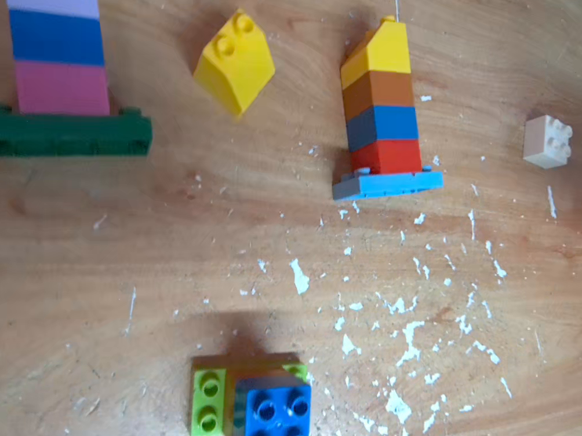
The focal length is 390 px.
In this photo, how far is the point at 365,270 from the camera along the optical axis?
25.3cm

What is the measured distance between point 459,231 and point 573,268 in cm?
14.5

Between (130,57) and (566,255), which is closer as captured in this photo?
(130,57)

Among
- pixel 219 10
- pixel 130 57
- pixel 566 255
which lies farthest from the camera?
pixel 566 255

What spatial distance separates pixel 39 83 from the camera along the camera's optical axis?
0.537ft

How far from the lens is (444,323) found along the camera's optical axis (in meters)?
0.276

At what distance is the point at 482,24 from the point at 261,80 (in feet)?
0.703

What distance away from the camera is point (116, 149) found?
195 mm

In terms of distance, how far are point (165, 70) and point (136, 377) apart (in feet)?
0.489

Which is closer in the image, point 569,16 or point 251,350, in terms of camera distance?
point 251,350

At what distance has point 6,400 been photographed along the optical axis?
0.172 metres

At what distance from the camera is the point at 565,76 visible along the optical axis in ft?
1.187

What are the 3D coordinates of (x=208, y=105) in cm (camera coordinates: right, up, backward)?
(-4.4, 5.8, -22.3)

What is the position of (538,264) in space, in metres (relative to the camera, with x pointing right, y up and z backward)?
(0.214, -0.038, -0.324)

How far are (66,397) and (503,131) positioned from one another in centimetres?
34.5

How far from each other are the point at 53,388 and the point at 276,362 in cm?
11.0

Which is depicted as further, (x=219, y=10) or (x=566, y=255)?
(x=566, y=255)

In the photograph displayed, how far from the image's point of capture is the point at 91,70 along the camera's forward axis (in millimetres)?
171

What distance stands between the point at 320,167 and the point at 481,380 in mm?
198

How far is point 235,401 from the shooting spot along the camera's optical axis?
0.586 ft

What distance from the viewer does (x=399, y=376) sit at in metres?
0.256

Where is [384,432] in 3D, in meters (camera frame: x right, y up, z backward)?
(0.063, -0.134, -0.247)

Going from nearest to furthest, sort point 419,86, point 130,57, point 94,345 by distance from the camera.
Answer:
1. point 94,345
2. point 130,57
3. point 419,86
